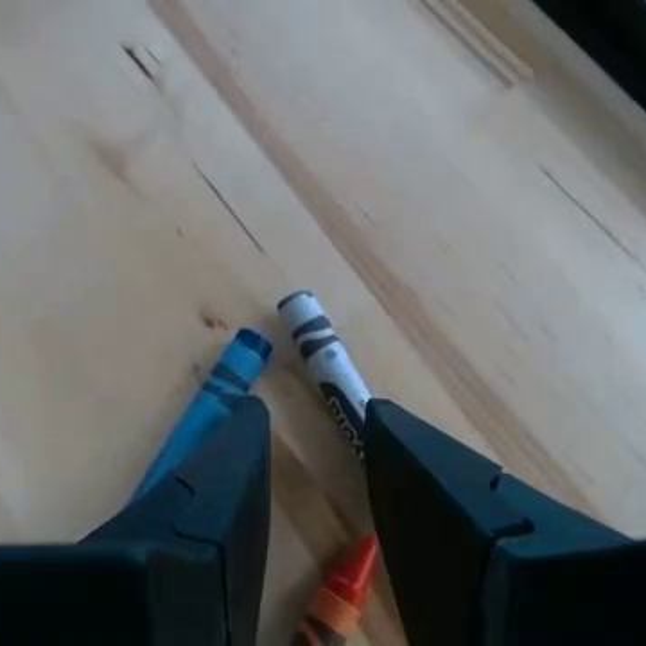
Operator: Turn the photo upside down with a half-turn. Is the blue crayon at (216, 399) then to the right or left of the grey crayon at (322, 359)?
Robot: right
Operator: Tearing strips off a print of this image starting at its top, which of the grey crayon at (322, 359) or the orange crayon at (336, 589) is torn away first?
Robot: the grey crayon
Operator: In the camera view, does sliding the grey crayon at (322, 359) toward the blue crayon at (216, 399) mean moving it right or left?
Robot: left
